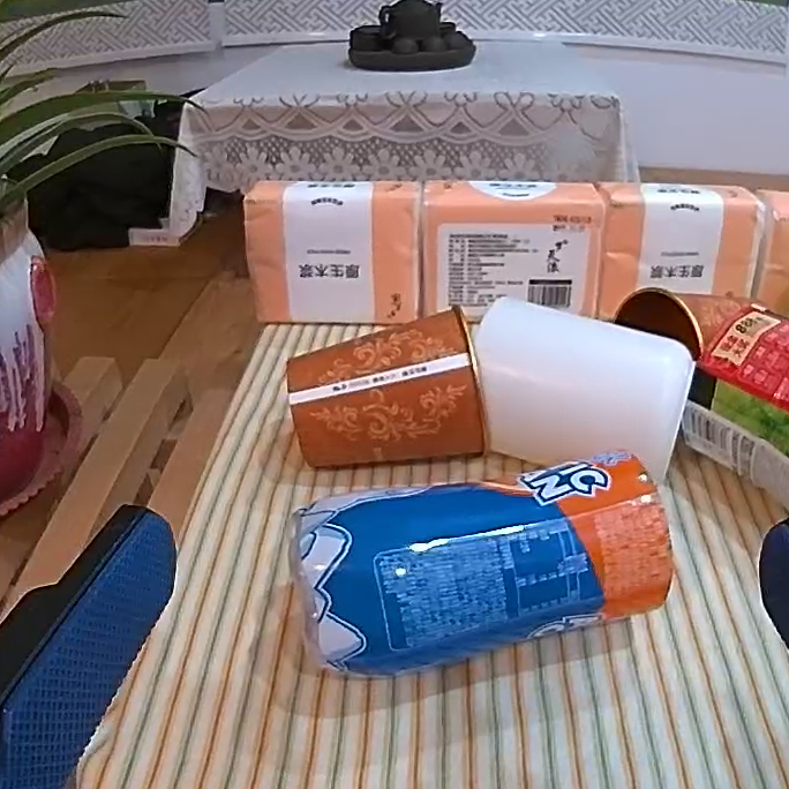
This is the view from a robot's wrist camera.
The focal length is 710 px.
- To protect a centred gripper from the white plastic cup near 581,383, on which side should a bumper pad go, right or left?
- right
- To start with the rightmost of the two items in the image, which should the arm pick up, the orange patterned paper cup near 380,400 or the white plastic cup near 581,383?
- the white plastic cup
